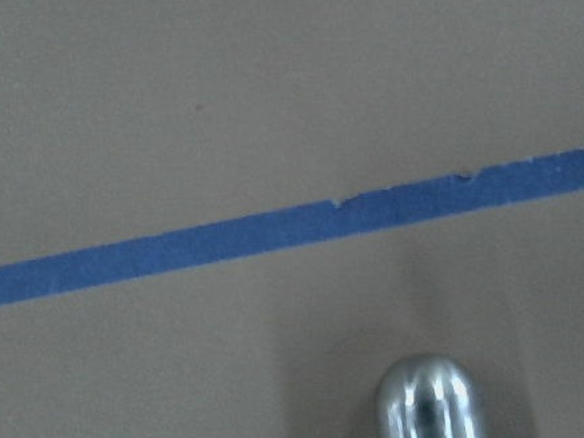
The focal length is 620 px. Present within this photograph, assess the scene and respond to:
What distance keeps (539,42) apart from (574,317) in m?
0.068

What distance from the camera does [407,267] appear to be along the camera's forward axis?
0.153 meters

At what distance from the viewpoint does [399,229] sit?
0.503 feet

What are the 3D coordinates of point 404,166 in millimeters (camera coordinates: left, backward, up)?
(-28, -153, 13)

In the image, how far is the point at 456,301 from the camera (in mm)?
150

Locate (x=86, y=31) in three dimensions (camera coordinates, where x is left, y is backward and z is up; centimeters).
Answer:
(5.3, -16.7, 4.8)

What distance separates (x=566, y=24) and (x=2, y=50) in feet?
0.472

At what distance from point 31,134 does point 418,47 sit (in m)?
0.102

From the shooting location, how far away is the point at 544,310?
0.482 ft

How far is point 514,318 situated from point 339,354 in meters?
0.044

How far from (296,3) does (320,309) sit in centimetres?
7.7

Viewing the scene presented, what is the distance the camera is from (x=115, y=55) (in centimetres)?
16.6

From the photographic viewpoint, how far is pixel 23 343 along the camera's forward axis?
167 mm

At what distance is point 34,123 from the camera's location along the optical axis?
0.168 metres

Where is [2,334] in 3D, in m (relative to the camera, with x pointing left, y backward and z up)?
(0.076, -0.168, -0.030)

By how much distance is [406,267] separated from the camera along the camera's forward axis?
15.3 centimetres

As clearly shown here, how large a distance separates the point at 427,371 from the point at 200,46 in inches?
3.89

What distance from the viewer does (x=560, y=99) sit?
0.148 meters
